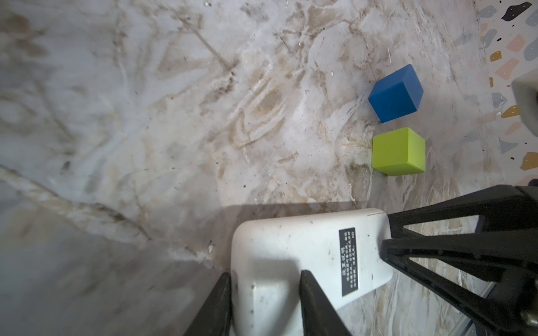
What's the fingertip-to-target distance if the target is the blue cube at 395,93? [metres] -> 0.180 m.
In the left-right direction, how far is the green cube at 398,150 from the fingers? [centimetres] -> Right: 11.3 cm.
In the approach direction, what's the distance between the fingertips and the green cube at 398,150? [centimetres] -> 8.7 cm.
